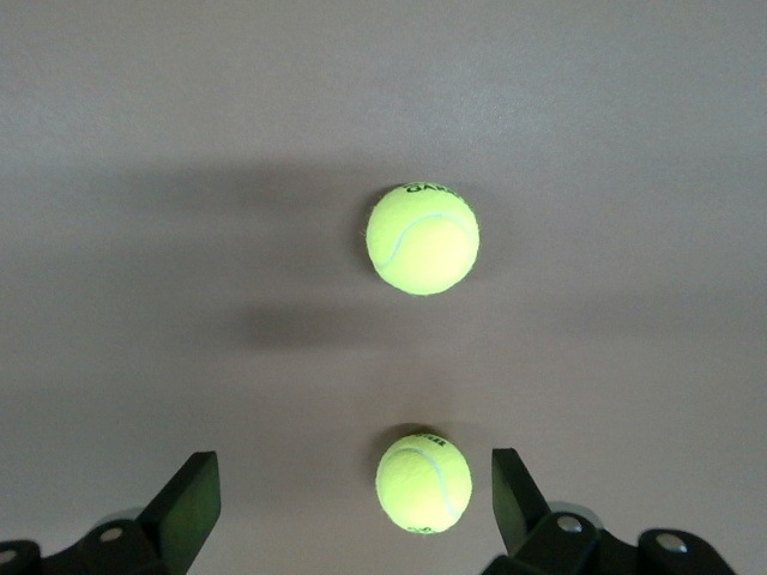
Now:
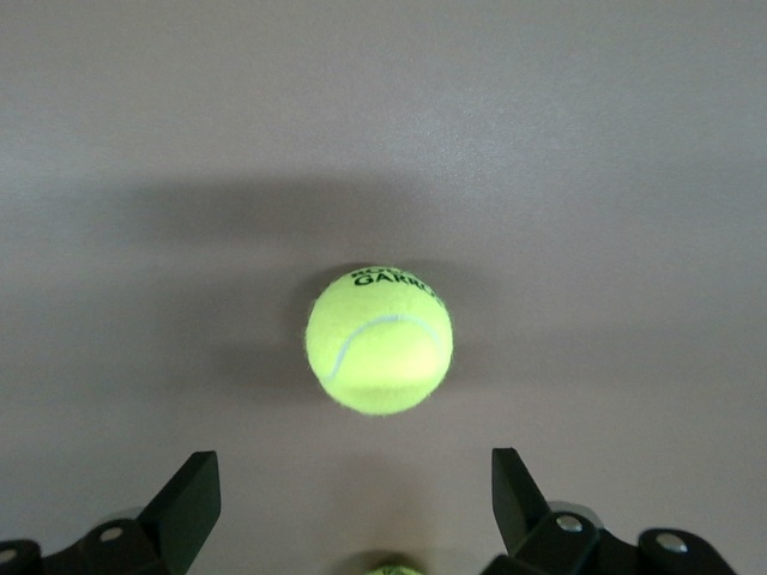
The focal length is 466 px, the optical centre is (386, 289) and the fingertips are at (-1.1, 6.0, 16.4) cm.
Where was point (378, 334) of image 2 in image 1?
[426, 226]
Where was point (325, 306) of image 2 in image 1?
[384, 208]
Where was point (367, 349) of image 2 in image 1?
[418, 237]
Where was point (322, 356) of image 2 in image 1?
[382, 244]
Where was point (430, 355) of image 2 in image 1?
[464, 243]
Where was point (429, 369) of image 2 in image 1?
[463, 255]
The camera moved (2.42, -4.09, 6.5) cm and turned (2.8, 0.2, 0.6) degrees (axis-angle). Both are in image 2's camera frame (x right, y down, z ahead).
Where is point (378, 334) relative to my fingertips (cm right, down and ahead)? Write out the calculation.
Same point in image 1: (426, 226)
Lens distortion: small
With the camera's turn undone = (426, 226) rotated by (-2.8, -0.2, -0.6) degrees = (424, 249)
Disparity in y = 249 - 334 = -85 px
Pixels from centre = 249 - 289 = -40 px
Depth = (focal length * move down - pixels from centre * move ahead) / disparity = (466 * (-4.09) - (-40) * 6.5) / (-85) = (-1905.94 - (-260)) / (-85) = -1645.94 / (-85) = 19.4 cm
Right of the camera = (x - centre x) * depth / focal length = (378 - 386) * 19.4 / 466 = -0.3 cm
Down from the camera = (y - centre y) * depth / focal length = (334 - 289) * 19.4 / 466 = 1.9 cm
Offset = (right, down, depth) - fingertips = (-0.3, 1.9, 19.4) - (-1.1, 6.0, 16.4) = (0.8, -4.1, 3.0) cm
Between the fingers? no
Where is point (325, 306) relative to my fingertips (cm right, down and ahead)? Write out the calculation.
Same point in image 1: (384, 208)
Lens distortion: small
With the camera's turn undone = (384, 208) rotated by (-2.8, -0.2, -0.6) degrees = (382, 231)
Disparity in y = 231 - 306 = -75 px
Pixels from centre = 231 - 289 = -58 px
Depth = (focal length * move down - pixels from centre * move ahead) / disparity = (466 * (-4.09) - (-58) * 6.5) / (-75) = (-1905.94 - (-377)) / (-75) = -1528.94 / (-75) = 20.4 cm
Right of the camera = (x - centre x) * depth / focal length = (325 - 386) * 20.4 / 466 = -2.7 cm
Down from the camera = (y - centre y) * depth / focal length = (306 - 289) * 20.4 / 466 = 0.7 cm
Offset = (right, down, depth) - fingertips = (-2.7, 0.7, 20.4) - (-1.1, 6.0, 16.4) = (-1.6, -5.3, 4.0) cm
Between the fingers? no
